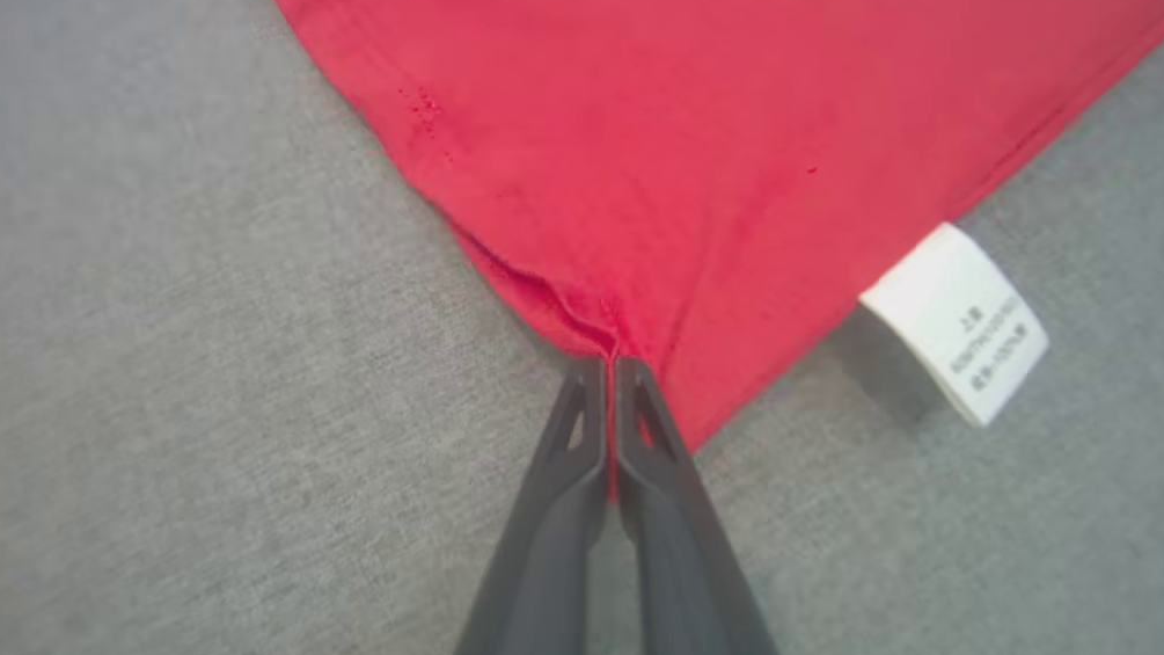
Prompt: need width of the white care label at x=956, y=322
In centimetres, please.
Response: The white care label at x=956, y=322: about 3 cm.

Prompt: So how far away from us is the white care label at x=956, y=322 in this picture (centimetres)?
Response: 10 cm.

